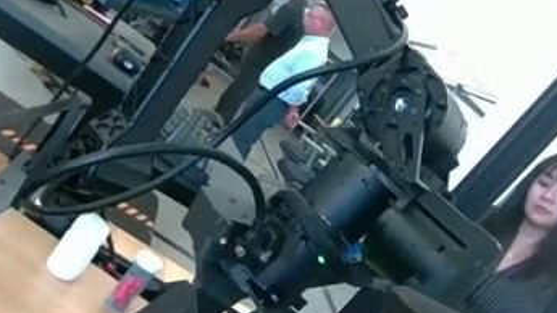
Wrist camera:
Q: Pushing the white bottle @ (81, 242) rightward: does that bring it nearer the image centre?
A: yes
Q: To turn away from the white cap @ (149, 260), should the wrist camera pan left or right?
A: right
